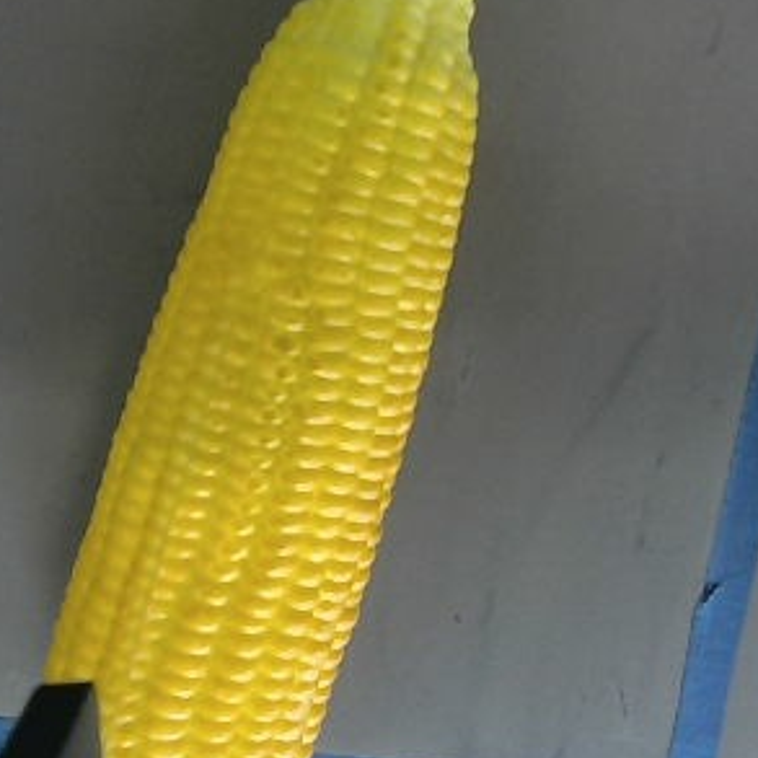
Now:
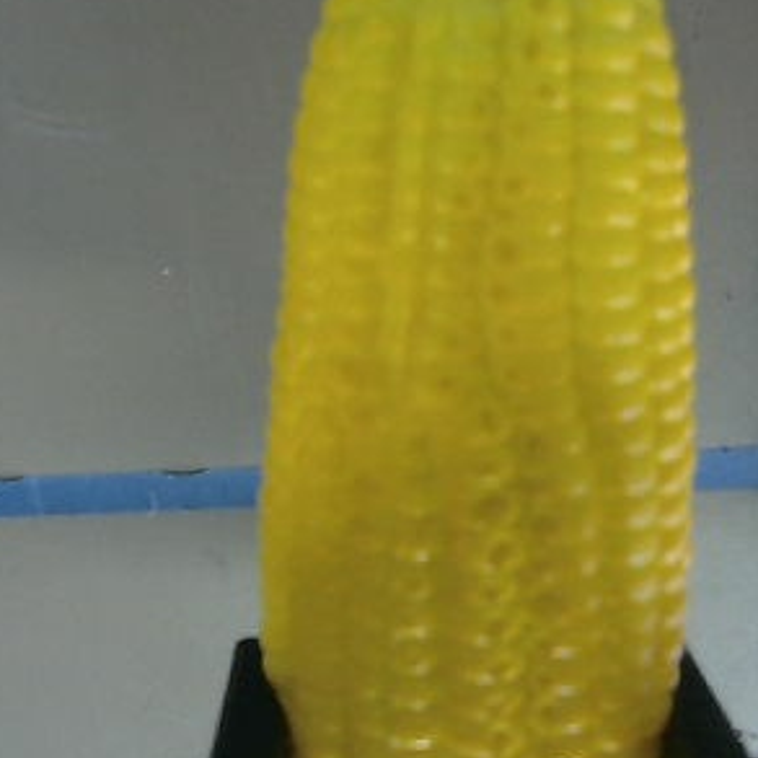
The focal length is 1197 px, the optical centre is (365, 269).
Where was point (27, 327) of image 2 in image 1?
out of view
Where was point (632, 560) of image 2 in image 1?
moved
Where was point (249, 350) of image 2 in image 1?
out of view
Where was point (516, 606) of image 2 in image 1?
moved
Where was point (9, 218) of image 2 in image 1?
out of view
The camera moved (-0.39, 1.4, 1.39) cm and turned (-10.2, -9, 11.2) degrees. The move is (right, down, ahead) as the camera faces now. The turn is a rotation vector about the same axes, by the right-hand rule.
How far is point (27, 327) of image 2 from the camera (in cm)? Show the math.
Match in image 1: out of view, so can't triangulate
Depth by eye: about 24.2 cm
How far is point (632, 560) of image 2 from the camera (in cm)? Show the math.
Match in image 1: it moved, so can't triangulate
Depth by eye: about 11.6 cm
